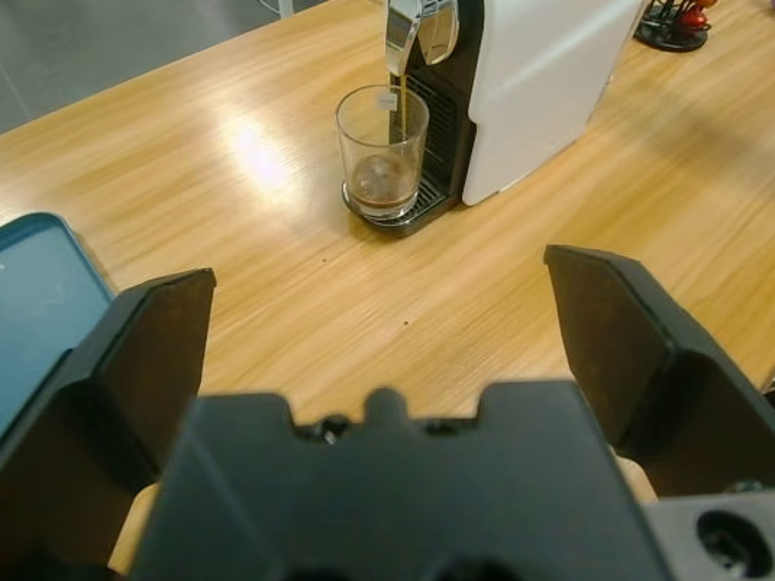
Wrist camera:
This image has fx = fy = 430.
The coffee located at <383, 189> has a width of 5.5 centimetres.
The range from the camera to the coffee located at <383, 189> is 35.2 centimetres.
